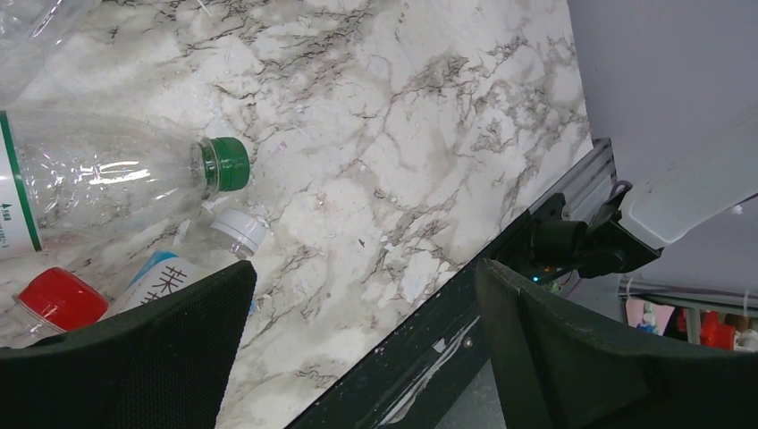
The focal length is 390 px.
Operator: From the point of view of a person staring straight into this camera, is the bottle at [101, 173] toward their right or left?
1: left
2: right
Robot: 2
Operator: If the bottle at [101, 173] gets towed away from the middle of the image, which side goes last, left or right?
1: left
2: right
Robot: 2
